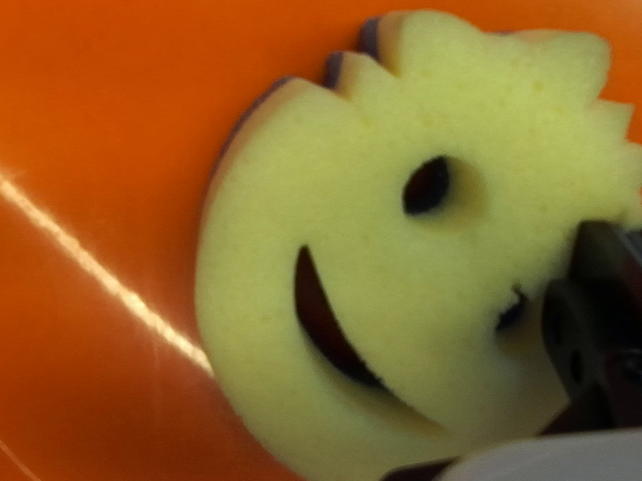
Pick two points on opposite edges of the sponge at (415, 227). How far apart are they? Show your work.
True span ≈ 10.3 cm
Opposite edges: (304, 477), (503, 33)
Apparent span = √((503 - 304)² + (477 - 33)²) = 487 px
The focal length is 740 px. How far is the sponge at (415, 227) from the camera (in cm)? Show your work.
Distance from the camera = focal length × true span / apparent span = 740 × 10.3 / 487 = 15.7 cm
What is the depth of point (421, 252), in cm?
15.6
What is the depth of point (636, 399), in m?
0.11
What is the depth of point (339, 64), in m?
0.15
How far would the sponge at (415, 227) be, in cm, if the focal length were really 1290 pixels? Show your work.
Distance from the camera = focal length × true span / apparent span = 1290 × 10.3 / 487 = 27.3 cm
